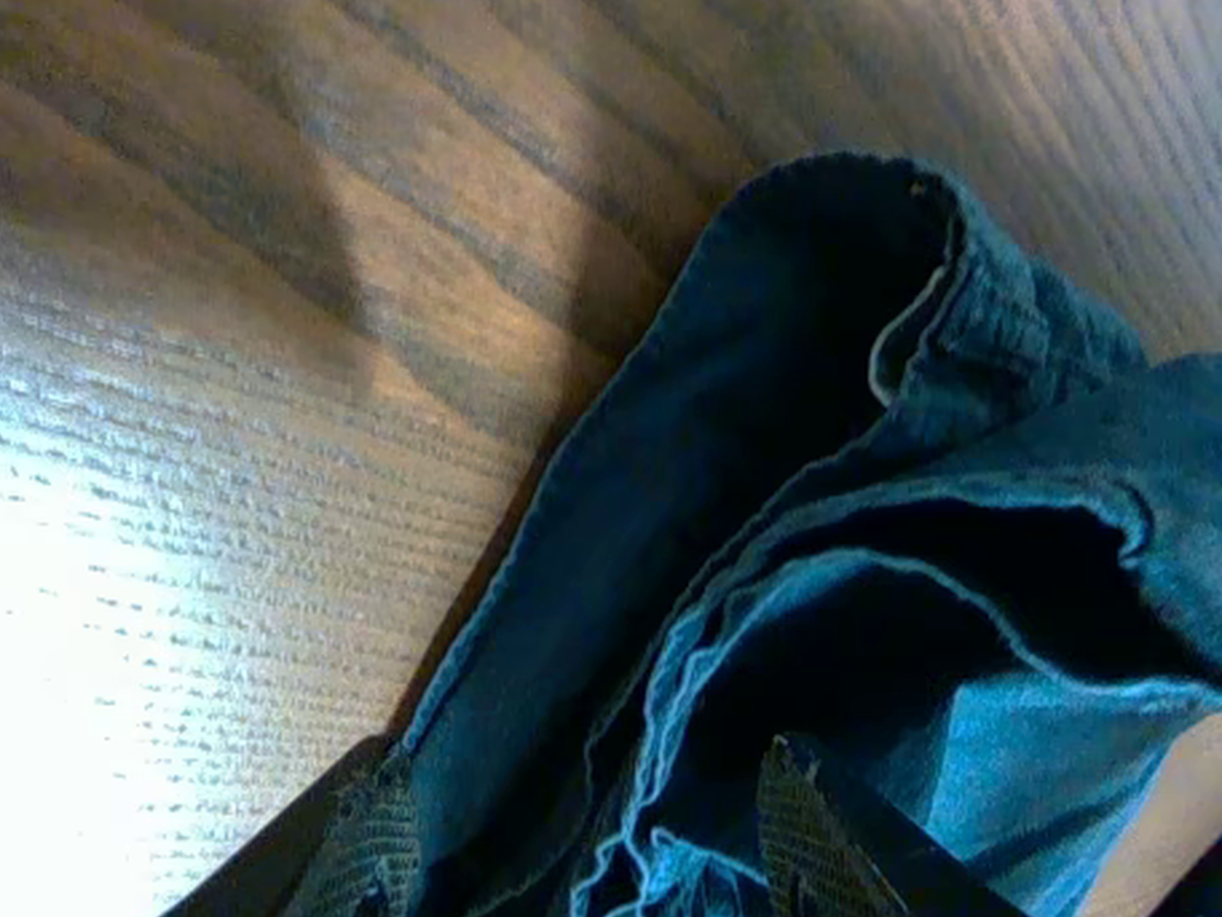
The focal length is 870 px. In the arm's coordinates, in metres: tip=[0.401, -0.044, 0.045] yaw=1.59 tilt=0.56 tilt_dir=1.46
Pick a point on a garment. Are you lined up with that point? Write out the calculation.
Garment: at (941, 459)
Spot straight below the gripper: (394, 532)
Offset right in the picture: about 0.067 m
Offset up in the picture: about 0.017 m
Picture right, in the arm's axes = (cos(yaw), sin(yaw)) = (cos(1.59), sin(1.59)) = (-0.019, 1.000)
Picture up, in the arm's axes = (-sin(yaw), cos(yaw)) = (-1.000, -0.019)
Move = offset right * picture right + offset up * picture up = 0.067 * (-0.019, 1.000) + 0.017 * (-1.000, -0.019) = (-0.018, 0.067) m
New position = tip + move = (0.401, -0.044) + (-0.018, 0.067) = (0.383, 0.023) m
Length of the move = sqrt((-0.018)^2 + 0.067^2) = 0.069 m
Lined up (within 0.02 m)? 0.069 >= 0.02, so no
